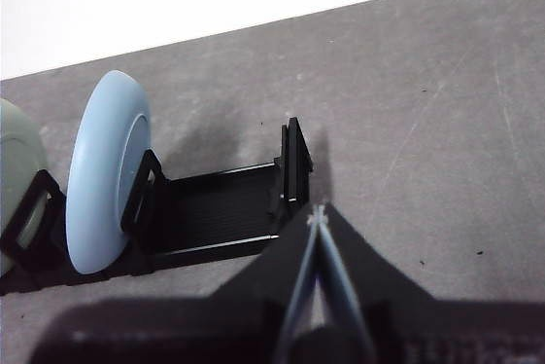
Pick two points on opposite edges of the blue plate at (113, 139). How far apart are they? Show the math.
Real size ~ 18.3 cm
Opposite edges: (82, 273), (128, 76)
Size in the image = sqrt((128 - 82)**2 + (273 - 76)**2) = 202 px
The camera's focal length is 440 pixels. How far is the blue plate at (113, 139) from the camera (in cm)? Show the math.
Distance from the camera = focal length * real size / size in the image = 440 * 18.3 / 202 = 39.9 cm
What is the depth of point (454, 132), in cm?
52.2
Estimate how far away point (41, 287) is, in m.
0.471
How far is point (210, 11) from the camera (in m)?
0.812
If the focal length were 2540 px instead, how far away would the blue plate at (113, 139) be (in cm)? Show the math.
Distance from the camera = focal length * real size / size in the image = 2540 * 18.3 / 202 = 230.1 cm
